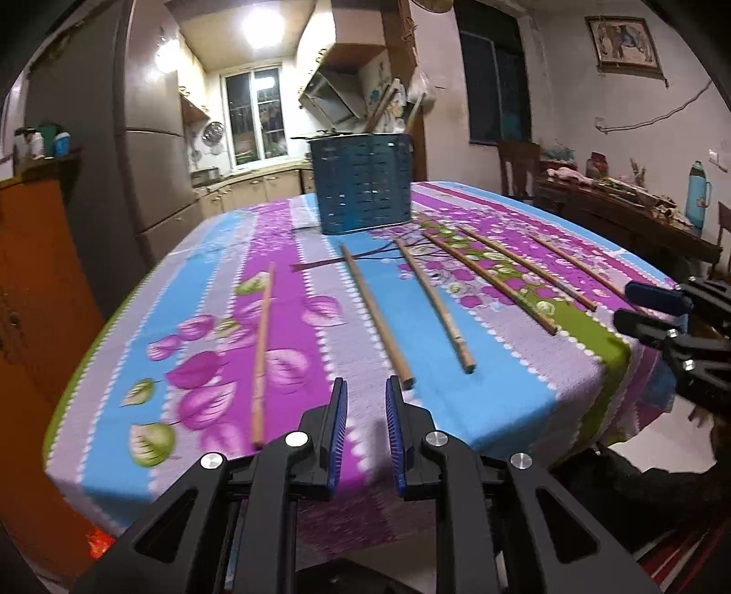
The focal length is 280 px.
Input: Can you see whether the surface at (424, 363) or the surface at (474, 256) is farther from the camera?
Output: surface at (474, 256)
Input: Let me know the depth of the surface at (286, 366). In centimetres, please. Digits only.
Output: 17.7
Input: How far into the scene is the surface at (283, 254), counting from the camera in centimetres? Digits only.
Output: 35.0
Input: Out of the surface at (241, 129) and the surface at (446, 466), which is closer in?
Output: surface at (446, 466)
